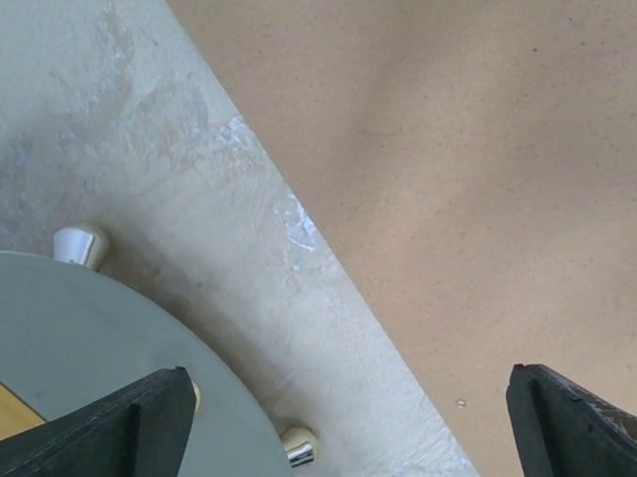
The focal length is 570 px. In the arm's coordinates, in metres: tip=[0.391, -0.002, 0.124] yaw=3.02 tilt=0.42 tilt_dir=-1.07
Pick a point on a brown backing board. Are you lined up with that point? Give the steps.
Brown backing board: at (601, 151)
Spot straight below the gripper: (427, 227)
Offset right in the image ≈ 0.063 m
Offset up in the image ≈ 0.037 m
Image right, in the arm's axes = (cos(yaw), sin(yaw)) = (cos(3.02), sin(3.02)) = (-0.993, 0.121)
Image up, in the arm's axes = (-sin(yaw), cos(yaw)) = (-0.121, -0.993)
Move = offset right × image right + offset up × image up = 0.063 × (-0.993, 0.121) + 0.037 × (-0.121, -0.993) = (-0.067, -0.029) m
Goal = tip + move = (0.391, -0.002) + (-0.067, -0.029) = (0.324, -0.031) m
Length of the move = √((-0.067)² + (-0.029)²) = 0.073 m
Lined up (within 0.02 m)? 0.073 ≥ 0.02, so no
